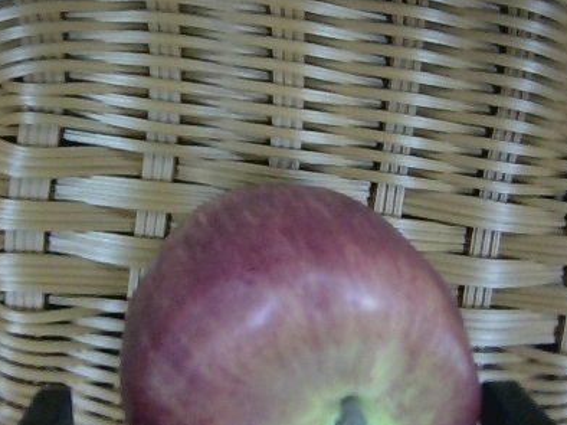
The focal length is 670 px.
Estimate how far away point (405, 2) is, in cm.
18.5
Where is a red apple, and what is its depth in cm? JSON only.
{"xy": [298, 368], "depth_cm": 12.2}
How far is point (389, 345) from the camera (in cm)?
12.4
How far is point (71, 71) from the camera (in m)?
0.179
